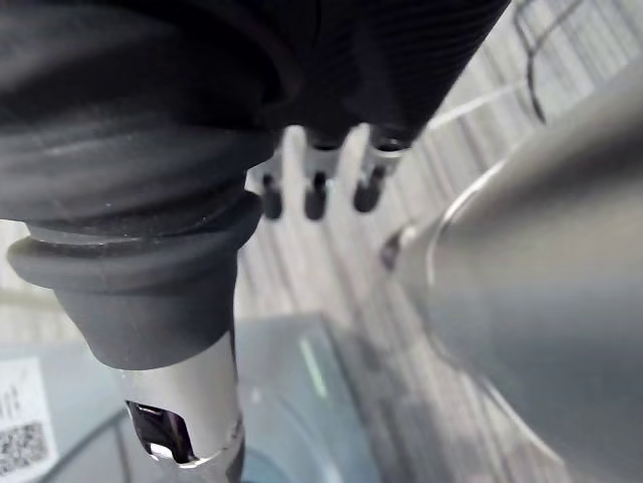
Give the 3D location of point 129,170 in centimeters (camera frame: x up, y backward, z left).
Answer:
(1.2, -4.5, 2.7)

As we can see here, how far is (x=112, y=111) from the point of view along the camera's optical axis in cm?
4.0

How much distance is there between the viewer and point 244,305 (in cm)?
74.2

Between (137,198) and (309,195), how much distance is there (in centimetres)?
12.1

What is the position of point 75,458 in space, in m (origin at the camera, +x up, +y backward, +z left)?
(-0.112, -0.163, 0.129)

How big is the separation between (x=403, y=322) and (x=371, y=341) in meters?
0.077

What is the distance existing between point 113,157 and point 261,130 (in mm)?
29

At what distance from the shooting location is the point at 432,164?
1.973ft

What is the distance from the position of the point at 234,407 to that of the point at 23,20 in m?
0.081

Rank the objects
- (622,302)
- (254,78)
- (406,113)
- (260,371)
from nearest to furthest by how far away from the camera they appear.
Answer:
1. (254,78)
2. (406,113)
3. (622,302)
4. (260,371)

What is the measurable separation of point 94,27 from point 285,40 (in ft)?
0.096

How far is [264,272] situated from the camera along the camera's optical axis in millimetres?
725

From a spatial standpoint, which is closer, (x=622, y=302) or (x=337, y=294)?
(x=622, y=302)

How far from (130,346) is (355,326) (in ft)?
1.987

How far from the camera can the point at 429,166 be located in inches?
23.72

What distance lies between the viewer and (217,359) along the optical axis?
0.067 meters

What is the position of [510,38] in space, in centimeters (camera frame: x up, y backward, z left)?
(40.5, -56.6, -37.4)

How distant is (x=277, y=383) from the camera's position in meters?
0.358

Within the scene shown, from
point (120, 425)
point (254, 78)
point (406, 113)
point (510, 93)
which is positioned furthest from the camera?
point (510, 93)

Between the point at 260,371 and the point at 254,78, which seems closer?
the point at 254,78

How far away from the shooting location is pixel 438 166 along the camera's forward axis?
0.597 metres

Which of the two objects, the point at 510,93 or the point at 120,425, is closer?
the point at 120,425

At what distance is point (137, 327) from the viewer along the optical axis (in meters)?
0.054
